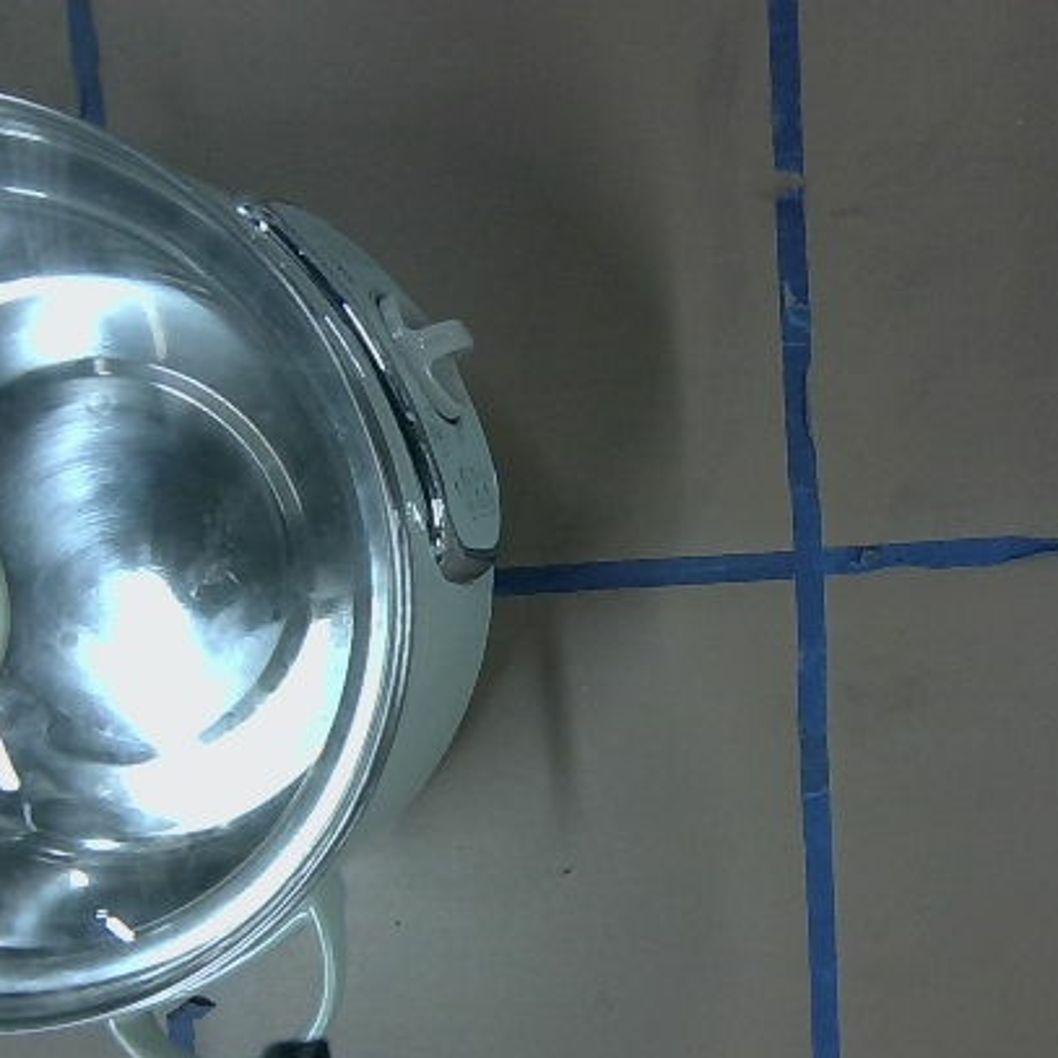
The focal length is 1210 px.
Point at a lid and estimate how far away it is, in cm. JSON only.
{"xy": [157, 521], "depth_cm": 37.6}
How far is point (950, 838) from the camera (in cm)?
43.8
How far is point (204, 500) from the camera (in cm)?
37.8
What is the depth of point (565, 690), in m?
0.440
